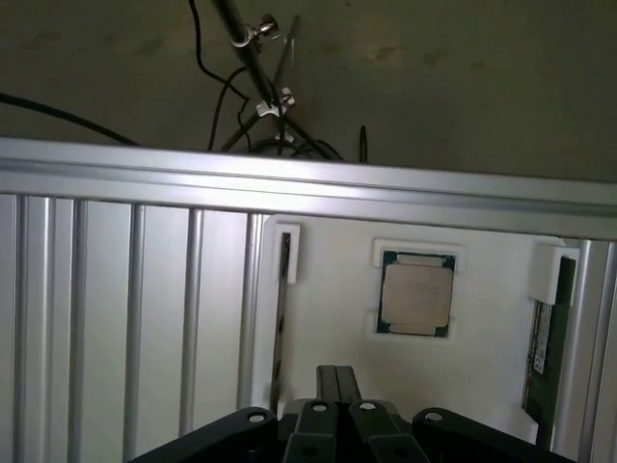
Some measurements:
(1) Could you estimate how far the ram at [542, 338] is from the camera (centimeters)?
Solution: About 23.7 centimeters.
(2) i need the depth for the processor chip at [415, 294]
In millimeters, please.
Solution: About 235 millimeters.
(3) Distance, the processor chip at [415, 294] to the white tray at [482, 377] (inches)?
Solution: About 3.1 inches.
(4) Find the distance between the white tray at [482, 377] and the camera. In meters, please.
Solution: About 0.251 meters.
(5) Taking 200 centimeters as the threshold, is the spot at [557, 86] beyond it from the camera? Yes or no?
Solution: No.
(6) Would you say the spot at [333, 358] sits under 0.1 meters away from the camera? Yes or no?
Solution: No.
